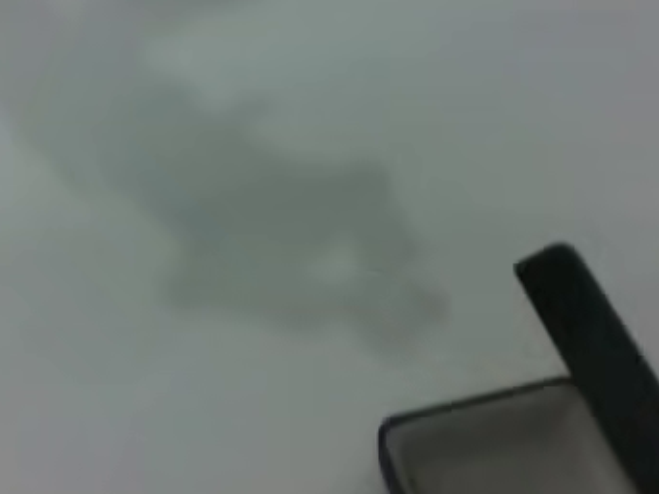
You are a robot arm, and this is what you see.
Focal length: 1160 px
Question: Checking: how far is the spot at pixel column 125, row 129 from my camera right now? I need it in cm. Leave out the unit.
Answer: 43.4

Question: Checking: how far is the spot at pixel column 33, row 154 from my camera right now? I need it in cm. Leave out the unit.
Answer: 42.8

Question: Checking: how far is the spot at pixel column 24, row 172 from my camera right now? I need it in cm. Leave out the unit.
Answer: 42.1

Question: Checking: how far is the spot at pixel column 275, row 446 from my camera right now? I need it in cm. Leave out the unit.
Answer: 34.1

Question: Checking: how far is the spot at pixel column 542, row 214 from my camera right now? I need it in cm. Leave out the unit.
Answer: 40.1

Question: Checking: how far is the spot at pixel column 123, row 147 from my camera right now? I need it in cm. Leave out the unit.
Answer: 42.8

